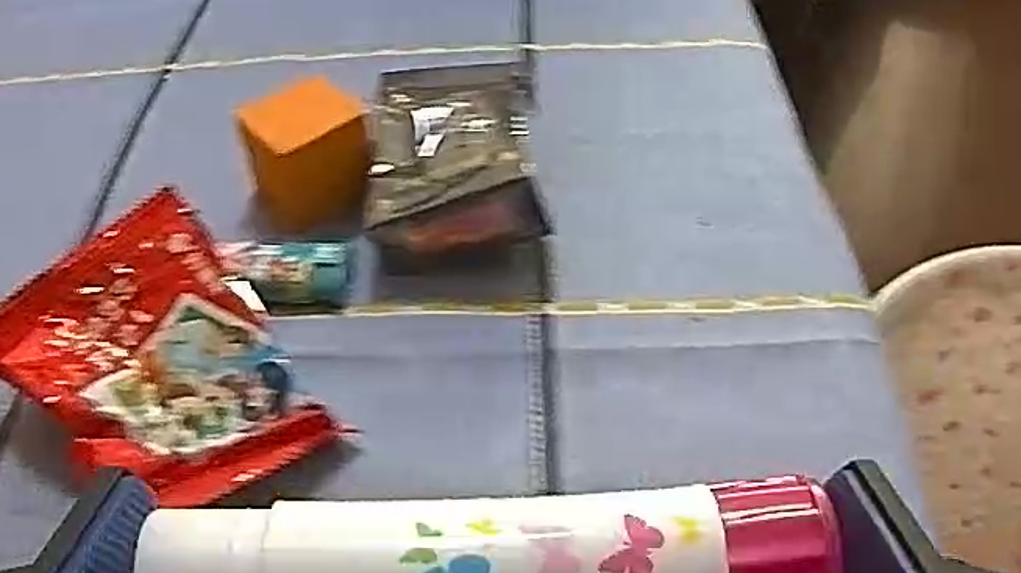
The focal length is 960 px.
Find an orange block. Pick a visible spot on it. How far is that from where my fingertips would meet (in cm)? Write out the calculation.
Where the fingertips would meet: pixel (488, 481), depth ≈ 12.9 cm
Orange block: pixel (302, 133), depth ≈ 31.4 cm
Forward = object depth - fingertip depth = 31.4 - 12.9 = 18.5 cm
Right of the fingertips ≈ -6.0 cm
Down from the fingertips ≈ -6.5 cm
Straight-line distance = √(forward² + right² + down²) = √(18.5² + (-6.0)² + (-6.5)²) = 20.5 cm
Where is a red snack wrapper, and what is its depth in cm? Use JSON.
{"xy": [127, 338], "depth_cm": 27.9}
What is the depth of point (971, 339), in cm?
43.3
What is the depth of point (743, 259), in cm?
30.3
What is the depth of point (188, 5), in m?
0.471
